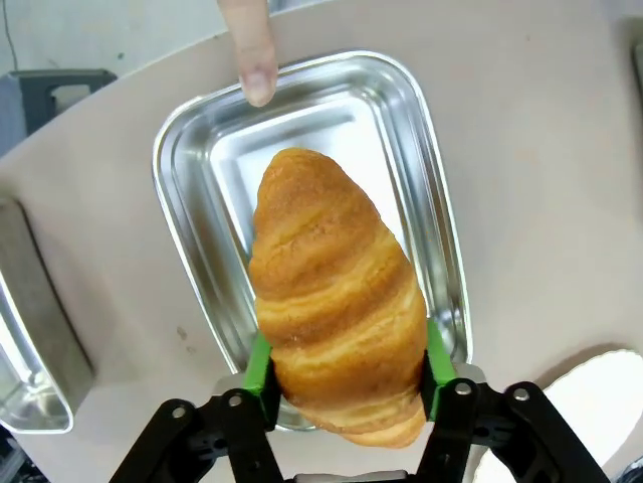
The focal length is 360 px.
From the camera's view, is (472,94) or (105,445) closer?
(472,94)

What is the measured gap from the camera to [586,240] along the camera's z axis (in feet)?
0.736

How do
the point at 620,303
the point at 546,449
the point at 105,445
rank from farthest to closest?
the point at 105,445 > the point at 620,303 > the point at 546,449

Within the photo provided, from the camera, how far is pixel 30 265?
0.203m

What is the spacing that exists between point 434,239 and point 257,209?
103 millimetres

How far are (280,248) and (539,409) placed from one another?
0.298 feet

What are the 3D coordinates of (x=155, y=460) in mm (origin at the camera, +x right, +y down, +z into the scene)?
(-44, 57, 78)

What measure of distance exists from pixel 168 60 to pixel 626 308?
408 mm

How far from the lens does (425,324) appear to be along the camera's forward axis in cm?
12.4

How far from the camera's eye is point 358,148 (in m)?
0.203

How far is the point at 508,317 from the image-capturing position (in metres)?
0.239

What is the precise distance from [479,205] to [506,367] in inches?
5.28

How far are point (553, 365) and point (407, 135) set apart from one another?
23.1 centimetres

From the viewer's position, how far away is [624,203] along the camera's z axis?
0.710 feet

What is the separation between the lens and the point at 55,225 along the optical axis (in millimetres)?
213

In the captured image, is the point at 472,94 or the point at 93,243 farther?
the point at 93,243

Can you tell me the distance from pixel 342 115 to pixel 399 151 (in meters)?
0.038

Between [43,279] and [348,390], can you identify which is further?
[43,279]

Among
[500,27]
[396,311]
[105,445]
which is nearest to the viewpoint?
[396,311]

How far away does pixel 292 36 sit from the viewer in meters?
0.186

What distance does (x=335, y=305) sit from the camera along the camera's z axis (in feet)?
0.358

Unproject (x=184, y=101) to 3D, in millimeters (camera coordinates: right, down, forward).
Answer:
(-81, -86, 194)

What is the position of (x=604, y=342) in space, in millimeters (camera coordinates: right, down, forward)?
(255, 86, 250)
